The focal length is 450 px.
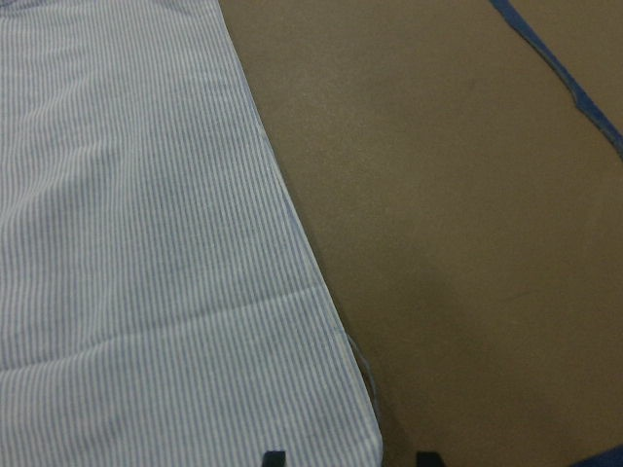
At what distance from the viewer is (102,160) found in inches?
8.95

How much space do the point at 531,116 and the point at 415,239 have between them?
0.093 metres

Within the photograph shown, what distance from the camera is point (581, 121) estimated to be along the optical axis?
222 mm

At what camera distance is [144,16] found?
0.276 metres

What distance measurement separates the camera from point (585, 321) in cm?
17.8

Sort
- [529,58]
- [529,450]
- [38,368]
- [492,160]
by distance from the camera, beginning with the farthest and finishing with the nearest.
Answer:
[529,58], [492,160], [38,368], [529,450]

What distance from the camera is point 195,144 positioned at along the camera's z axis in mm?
226

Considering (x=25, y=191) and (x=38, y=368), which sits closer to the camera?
(x=38, y=368)

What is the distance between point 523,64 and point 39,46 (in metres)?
0.280

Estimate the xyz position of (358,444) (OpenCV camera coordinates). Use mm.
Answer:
(16, 75, 159)

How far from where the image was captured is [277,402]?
0.168 m

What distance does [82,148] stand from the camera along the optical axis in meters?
0.231

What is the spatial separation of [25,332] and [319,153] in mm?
151

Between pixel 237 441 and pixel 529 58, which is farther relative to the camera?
pixel 529 58

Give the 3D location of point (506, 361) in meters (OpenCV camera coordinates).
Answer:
(0.075, 0.050, 0.173)

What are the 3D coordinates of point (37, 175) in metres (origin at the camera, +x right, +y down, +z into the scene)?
(-0.139, -0.028, 0.227)

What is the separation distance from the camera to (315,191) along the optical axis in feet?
0.698

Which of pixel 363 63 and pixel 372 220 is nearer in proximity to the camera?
pixel 372 220

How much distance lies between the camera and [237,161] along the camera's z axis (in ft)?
0.730

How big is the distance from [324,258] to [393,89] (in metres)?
0.103

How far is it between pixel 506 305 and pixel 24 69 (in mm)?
287

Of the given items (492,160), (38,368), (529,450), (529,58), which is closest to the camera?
(529,450)

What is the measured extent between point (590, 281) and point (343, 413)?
11.5 centimetres
